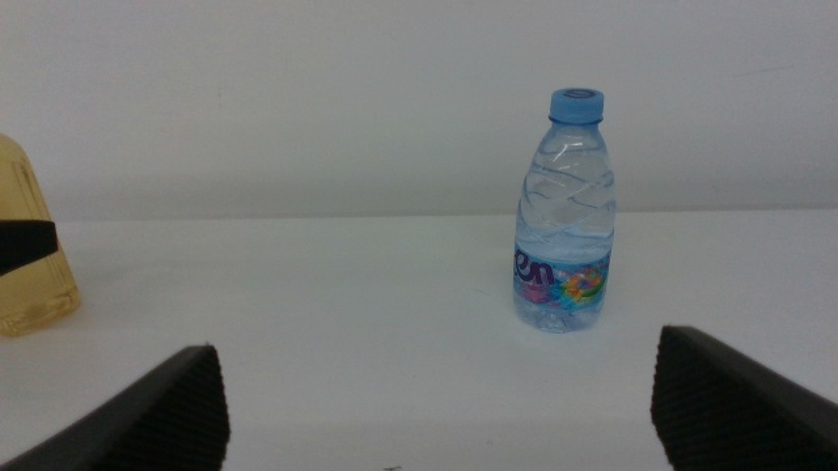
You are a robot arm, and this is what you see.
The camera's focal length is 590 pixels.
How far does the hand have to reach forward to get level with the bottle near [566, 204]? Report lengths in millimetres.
257
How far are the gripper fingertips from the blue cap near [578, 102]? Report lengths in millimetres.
279
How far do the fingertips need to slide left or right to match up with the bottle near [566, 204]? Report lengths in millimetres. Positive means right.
+87
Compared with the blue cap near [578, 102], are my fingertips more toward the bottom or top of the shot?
bottom
